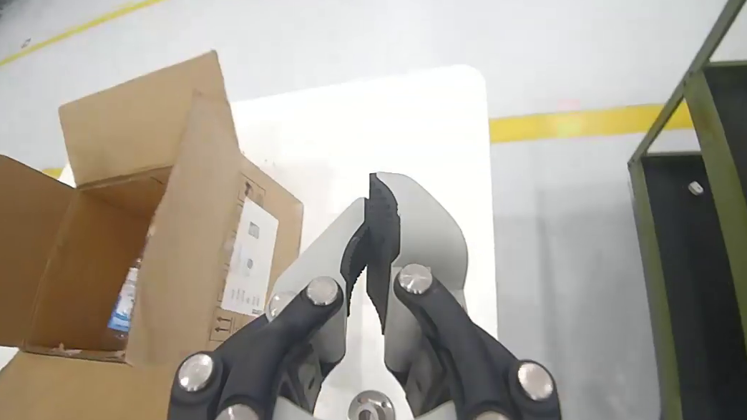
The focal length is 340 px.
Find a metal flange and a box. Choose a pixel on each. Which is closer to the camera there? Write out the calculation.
Metal flange: pixel (369, 409), depth ~ 39.9 cm
Box: pixel (91, 235), depth ~ 50.9 cm
Depths: 39.9 < 50.9
Closer to the camera: metal flange
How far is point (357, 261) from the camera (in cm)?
11.3
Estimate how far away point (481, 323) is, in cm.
39.8
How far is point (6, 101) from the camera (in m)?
2.632
